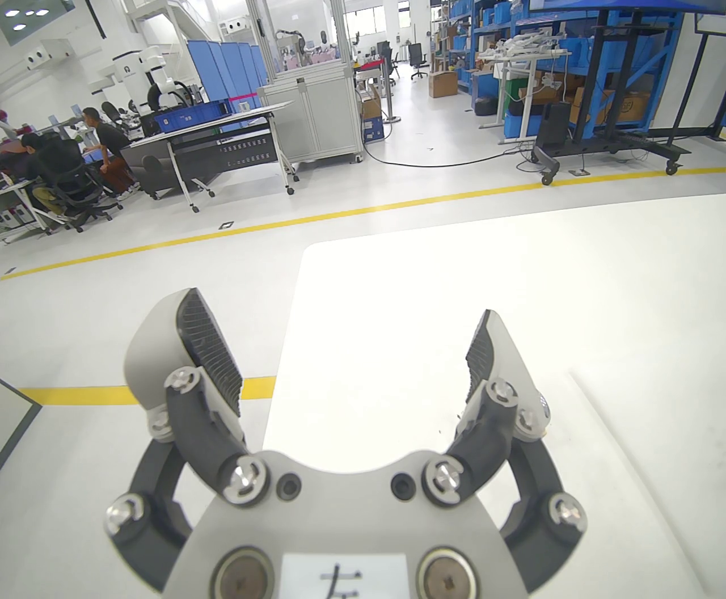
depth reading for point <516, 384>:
0.09 metres.
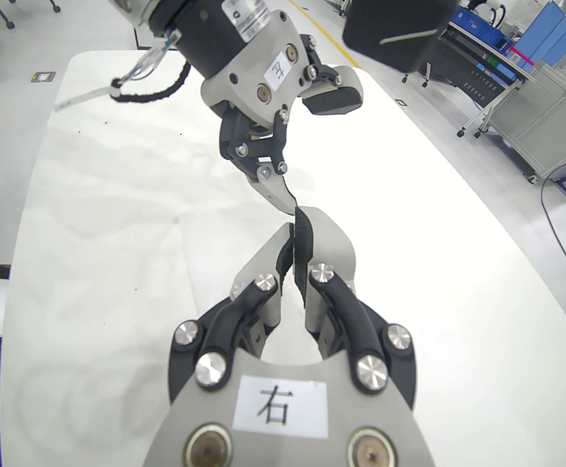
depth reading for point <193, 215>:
0.22 metres.
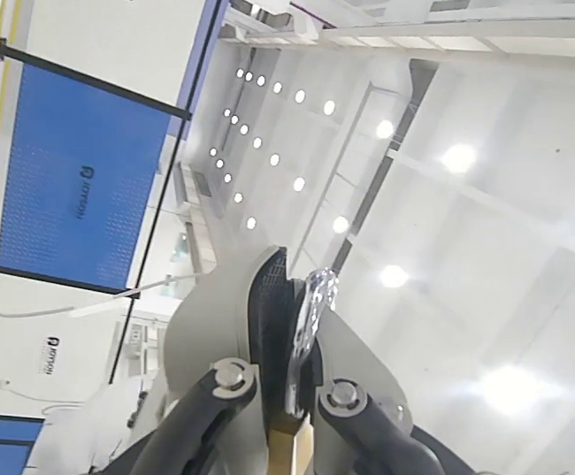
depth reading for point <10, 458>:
3.29 metres.
